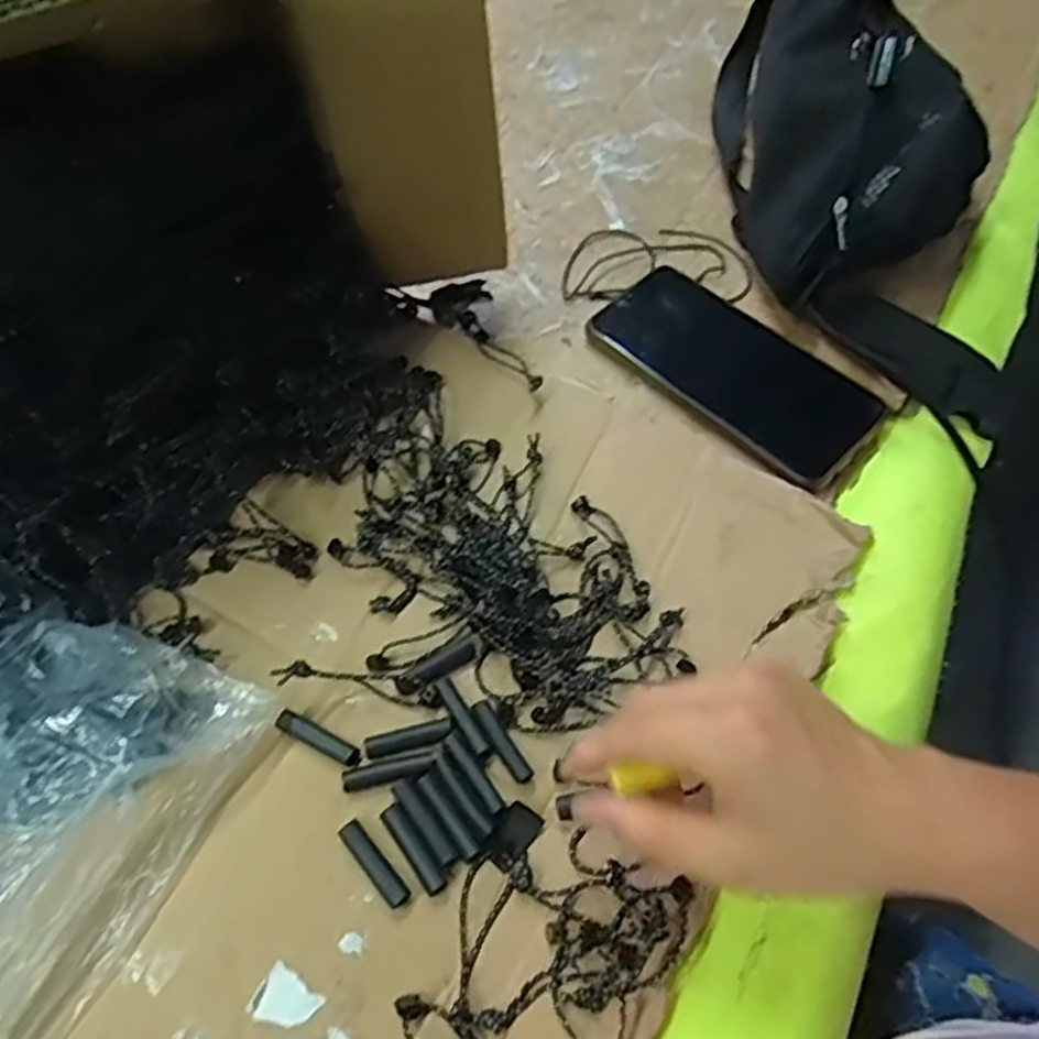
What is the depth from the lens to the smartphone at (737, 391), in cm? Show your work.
Opposite edges: (622, 293), (854, 454)
Physical span parallel to the image plane ≈ 16.0 cm
Span in pixels = √((854 - 622)² + (454 - 293)²) = 282 px
Focal length ≈ 790 px
Distance from the camera = focal length · physical span / span in pixels = 790 · 16.0 / 282 = 44.8 cm
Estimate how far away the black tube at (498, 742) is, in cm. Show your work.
Opposite edges: (475, 703), (526, 783)
Physical span parallel to the image plane ≈ 4.0 cm
Span in pixels = √((526 - 475)² + (783 - 703)²) = 95 px
Distance from the camera = focal length · physical span / span in pixels = 790 · 4.0 / 95 = 33.3 cm
